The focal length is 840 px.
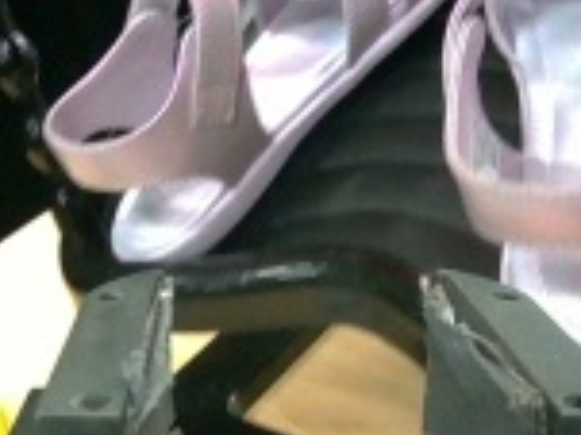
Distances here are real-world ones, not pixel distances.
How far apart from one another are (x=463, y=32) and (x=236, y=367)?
0.218m

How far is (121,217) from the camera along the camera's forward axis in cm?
29.1

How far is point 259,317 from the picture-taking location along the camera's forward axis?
25.6cm

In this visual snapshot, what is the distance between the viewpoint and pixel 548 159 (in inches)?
8.82

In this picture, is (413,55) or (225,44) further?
(413,55)

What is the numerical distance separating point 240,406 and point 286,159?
13.2 cm

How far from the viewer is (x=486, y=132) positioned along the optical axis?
210mm

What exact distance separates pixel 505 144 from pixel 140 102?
119 millimetres

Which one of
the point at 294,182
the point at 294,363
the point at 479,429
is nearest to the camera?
the point at 479,429

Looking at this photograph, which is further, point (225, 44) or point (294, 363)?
point (294, 363)

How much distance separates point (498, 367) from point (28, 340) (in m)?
0.413

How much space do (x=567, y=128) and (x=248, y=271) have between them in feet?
0.318

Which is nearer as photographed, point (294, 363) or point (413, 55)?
point (413, 55)

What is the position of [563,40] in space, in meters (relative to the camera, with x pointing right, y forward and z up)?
(0.074, 0.240, 0.048)

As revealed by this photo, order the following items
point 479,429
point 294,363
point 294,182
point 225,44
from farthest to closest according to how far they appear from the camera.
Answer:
point 294,363 → point 294,182 → point 225,44 → point 479,429

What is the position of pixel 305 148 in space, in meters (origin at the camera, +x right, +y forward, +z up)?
(0.005, 0.288, 0.023)

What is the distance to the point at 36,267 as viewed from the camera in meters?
0.534

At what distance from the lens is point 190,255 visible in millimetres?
268

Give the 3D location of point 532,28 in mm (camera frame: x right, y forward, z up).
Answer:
(67, 246, 52)

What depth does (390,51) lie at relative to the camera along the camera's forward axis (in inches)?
11.51

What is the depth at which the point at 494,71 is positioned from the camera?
0.262 m

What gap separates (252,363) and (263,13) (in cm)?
15.4

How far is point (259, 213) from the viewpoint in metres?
0.279
